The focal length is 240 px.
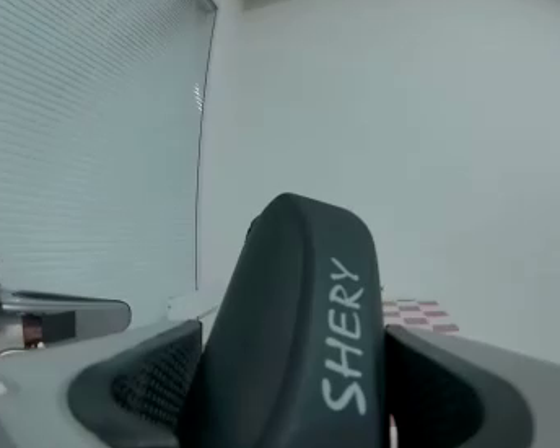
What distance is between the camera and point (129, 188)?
2.472 feet

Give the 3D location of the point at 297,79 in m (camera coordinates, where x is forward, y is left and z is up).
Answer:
(1.218, -0.089, 0.797)

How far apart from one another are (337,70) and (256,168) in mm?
689

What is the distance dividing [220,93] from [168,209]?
0.688 meters

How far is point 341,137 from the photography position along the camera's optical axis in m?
1.138

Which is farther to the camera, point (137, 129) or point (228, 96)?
point (228, 96)

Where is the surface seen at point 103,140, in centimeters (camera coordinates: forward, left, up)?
(64.6, 54.8, 24.6)

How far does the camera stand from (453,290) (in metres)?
0.956

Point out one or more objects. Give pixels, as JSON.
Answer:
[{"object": "black case", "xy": [290, 276]}]

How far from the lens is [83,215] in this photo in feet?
1.989

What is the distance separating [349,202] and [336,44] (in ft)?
2.946

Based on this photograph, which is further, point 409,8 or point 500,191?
point 409,8

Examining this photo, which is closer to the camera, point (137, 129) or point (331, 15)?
point (137, 129)

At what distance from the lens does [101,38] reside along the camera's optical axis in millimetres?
567

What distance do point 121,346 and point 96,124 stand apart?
2.664ft

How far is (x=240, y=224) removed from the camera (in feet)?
4.294

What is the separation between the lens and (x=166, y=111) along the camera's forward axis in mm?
879

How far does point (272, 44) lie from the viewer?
1.273 m
